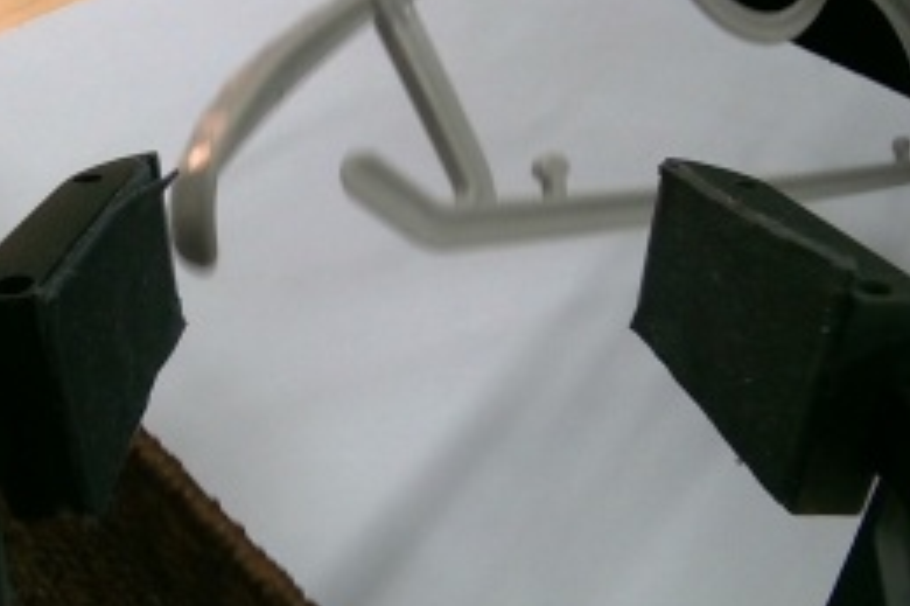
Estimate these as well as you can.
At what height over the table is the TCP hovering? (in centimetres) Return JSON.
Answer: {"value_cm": 20.0}
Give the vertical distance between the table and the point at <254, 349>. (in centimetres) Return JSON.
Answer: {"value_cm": 0.0}
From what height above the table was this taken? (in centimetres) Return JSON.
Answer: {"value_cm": 28.0}
